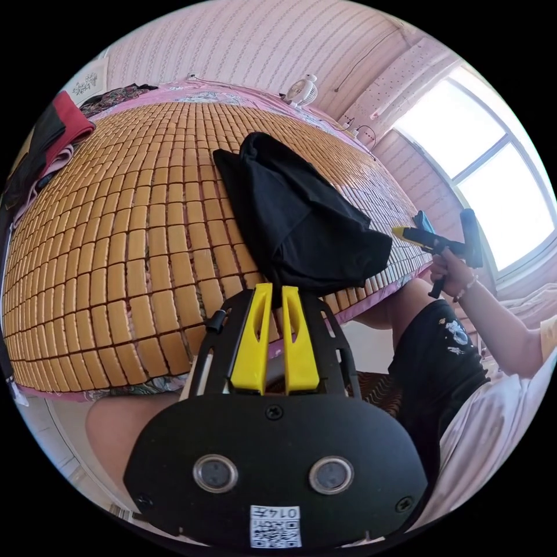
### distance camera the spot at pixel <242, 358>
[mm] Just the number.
69

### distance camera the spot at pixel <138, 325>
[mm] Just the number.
109

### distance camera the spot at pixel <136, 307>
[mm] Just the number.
112

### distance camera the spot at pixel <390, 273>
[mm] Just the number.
307

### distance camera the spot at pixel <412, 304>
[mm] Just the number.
344

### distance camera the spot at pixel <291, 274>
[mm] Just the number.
196

